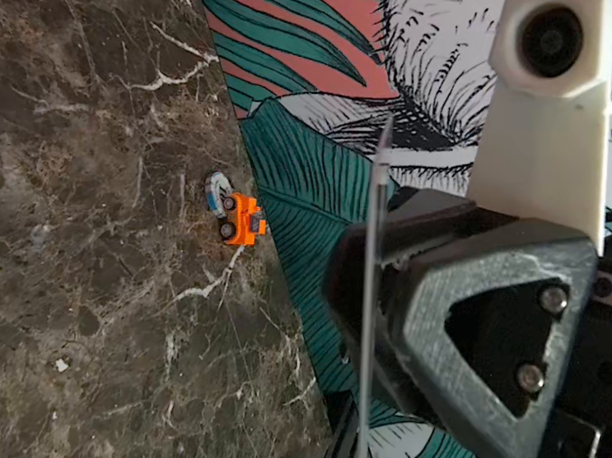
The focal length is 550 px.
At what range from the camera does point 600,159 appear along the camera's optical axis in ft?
0.528

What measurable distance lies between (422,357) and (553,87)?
4.00 inches

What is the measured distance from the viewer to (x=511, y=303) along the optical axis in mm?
155

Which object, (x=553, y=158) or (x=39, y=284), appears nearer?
(x=553, y=158)

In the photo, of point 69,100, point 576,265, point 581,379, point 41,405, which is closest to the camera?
point 576,265

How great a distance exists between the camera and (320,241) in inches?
27.15

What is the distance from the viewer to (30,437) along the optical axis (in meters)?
0.293

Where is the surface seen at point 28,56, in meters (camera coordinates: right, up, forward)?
(-0.165, 0.099, 0.347)

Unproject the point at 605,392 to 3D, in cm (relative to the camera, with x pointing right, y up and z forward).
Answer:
(9.2, -4.6, 16.5)

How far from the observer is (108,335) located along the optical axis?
35.6cm

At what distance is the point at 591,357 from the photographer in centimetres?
16.9

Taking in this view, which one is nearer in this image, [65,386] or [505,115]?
[505,115]

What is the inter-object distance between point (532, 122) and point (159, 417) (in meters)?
0.305

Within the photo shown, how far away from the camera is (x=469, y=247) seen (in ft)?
0.421

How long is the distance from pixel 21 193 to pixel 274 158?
390mm

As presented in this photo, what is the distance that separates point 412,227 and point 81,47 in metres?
0.331

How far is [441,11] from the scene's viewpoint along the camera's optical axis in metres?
0.593

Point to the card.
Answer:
(366, 307)
